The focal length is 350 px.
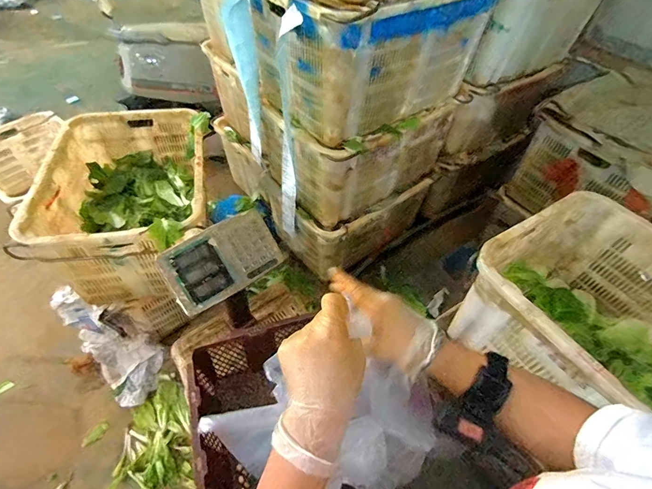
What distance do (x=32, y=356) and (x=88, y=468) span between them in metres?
0.501

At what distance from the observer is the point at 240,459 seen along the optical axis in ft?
1.379

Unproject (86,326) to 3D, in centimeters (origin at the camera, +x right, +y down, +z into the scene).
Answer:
(-83.8, 28.6, 119.9)

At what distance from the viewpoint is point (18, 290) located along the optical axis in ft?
4.922

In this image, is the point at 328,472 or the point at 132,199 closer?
the point at 328,472

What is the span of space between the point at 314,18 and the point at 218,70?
76.0cm

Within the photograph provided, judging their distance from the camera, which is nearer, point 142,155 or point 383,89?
point 383,89

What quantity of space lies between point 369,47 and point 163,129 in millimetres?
922

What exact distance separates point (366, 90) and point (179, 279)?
0.654m

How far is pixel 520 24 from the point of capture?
3.736ft

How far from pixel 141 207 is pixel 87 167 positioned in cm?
29.5

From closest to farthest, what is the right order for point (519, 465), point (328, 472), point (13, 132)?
point (328, 472)
point (519, 465)
point (13, 132)

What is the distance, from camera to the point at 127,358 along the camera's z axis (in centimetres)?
129.2

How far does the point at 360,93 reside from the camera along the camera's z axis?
901 mm

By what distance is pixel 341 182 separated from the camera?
1.086 meters

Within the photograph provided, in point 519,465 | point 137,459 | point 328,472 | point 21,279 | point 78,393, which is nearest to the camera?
point 328,472

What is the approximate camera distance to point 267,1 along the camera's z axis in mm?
838

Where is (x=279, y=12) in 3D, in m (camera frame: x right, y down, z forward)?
(-0.113, -0.565, 0.834)

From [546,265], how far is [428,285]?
618 millimetres

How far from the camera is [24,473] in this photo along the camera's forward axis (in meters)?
1.112

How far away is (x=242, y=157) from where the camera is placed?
61.75 inches

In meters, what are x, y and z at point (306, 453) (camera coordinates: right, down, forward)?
(-0.016, 0.168, 0.280)

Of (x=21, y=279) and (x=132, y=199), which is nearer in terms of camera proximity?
(x=132, y=199)
